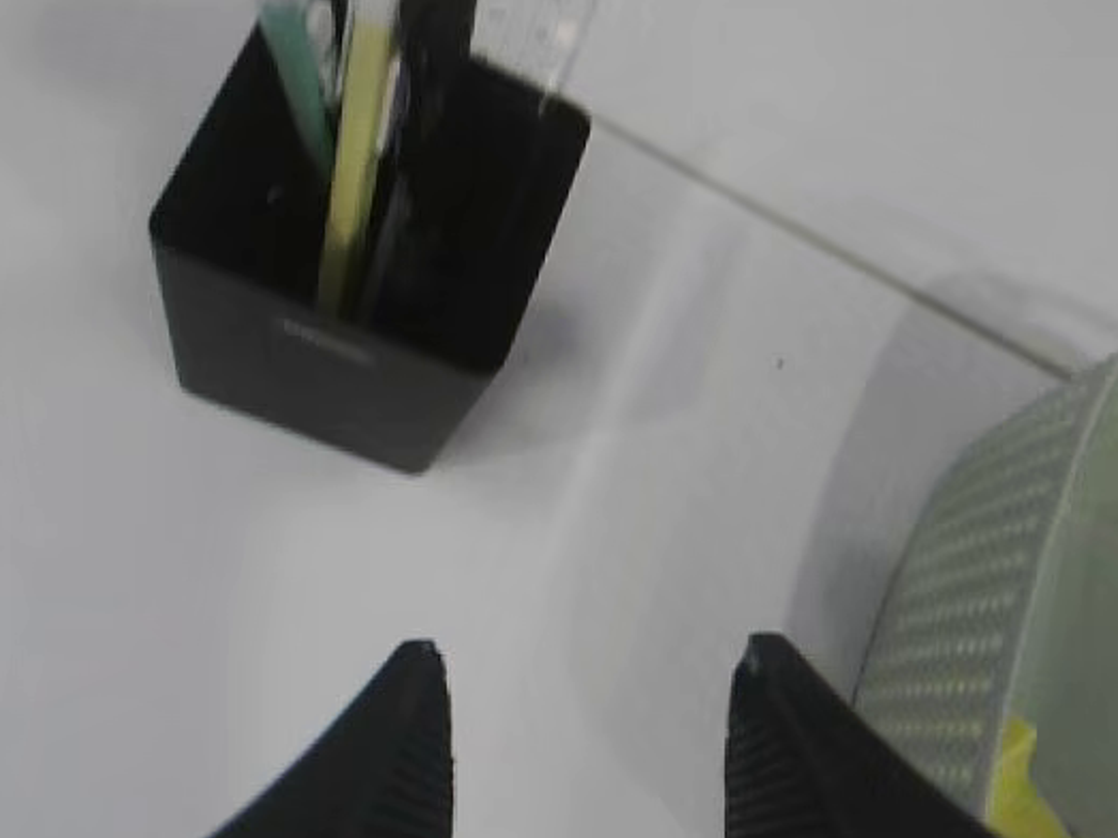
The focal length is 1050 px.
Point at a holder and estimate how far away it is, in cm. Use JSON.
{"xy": [381, 388], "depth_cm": 23.8}
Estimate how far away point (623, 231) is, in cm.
35.2
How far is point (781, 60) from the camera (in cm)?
39.0
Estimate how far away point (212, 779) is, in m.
0.273
